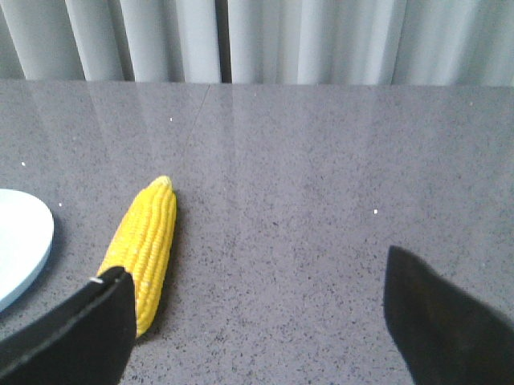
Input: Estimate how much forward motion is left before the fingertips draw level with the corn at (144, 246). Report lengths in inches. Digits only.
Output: 7.1
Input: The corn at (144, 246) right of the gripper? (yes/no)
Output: No.
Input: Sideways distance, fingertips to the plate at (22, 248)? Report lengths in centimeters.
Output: 21.8 to the left
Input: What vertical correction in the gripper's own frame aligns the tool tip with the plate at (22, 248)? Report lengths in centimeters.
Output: 11.4 down
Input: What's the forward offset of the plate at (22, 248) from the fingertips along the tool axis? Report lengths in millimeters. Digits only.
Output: 223
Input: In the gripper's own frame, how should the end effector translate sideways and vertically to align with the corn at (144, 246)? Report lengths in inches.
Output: 3.6 to the left; 3.4 down
